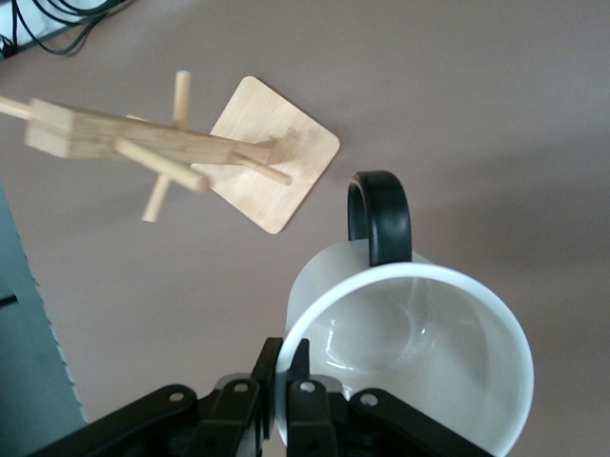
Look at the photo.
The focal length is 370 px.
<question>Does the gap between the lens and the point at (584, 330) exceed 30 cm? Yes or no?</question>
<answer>Yes.</answer>
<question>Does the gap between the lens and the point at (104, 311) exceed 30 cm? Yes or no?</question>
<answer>Yes.</answer>
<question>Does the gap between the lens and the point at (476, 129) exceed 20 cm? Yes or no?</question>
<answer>Yes.</answer>
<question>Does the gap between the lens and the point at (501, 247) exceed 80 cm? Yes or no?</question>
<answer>No.</answer>
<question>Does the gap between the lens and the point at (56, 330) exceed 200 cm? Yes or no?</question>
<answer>No.</answer>
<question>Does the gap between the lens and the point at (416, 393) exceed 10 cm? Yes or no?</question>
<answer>Yes.</answer>
